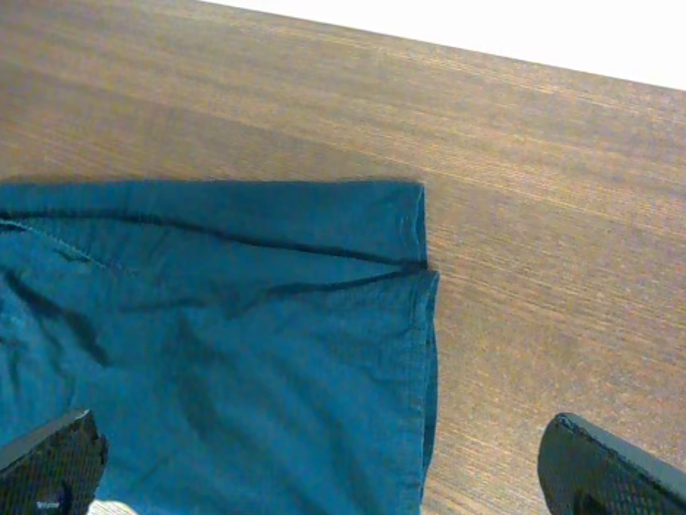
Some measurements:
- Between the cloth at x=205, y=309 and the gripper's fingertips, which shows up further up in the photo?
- The cloth at x=205, y=309 is further up in the photo.
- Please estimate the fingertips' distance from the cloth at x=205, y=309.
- 29.0 centimetres away.
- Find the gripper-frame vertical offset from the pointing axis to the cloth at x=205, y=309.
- It's 11.7 centimetres down.
